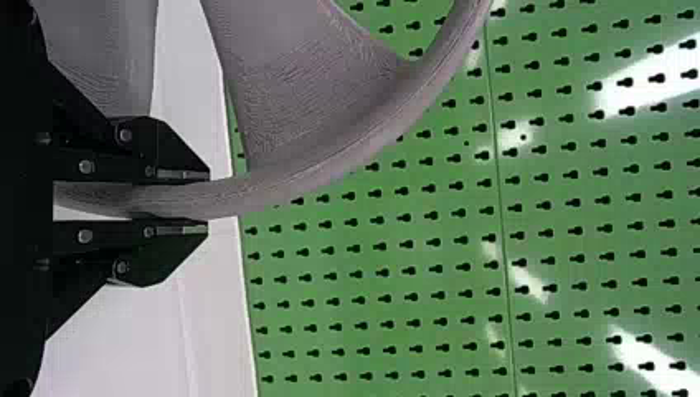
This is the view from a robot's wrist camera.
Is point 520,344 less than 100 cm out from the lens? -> yes
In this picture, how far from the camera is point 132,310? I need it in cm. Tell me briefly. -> Point 132,310 lies at roughly 41.4 cm from the camera.
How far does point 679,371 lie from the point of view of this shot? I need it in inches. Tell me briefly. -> Point 679,371 sits 24.1 in from the camera.
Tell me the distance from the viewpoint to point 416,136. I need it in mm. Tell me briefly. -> Relative to the camera, point 416,136 sits at a depth of 656 mm.
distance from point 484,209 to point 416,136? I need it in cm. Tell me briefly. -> From point 484,209 to point 416,136 it is 18.1 cm.
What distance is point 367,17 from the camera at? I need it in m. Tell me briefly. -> Point 367,17 is at a depth of 0.658 m.
